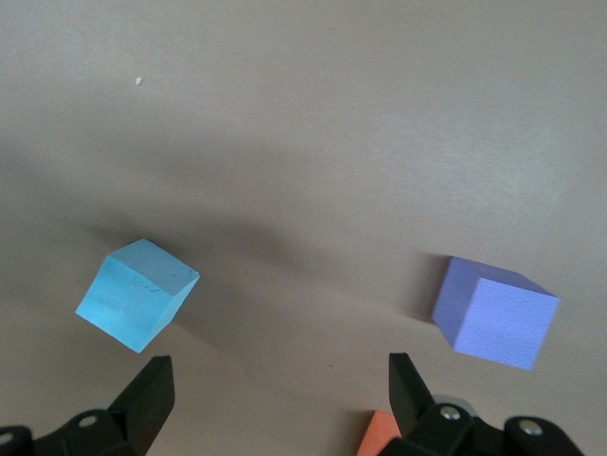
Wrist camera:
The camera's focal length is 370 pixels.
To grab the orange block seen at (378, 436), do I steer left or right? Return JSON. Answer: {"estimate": "right"}
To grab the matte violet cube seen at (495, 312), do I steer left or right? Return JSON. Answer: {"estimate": "right"}
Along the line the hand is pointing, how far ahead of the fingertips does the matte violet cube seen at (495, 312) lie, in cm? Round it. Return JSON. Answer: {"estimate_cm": 10}
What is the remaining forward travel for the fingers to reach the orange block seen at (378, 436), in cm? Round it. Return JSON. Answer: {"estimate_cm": 15}
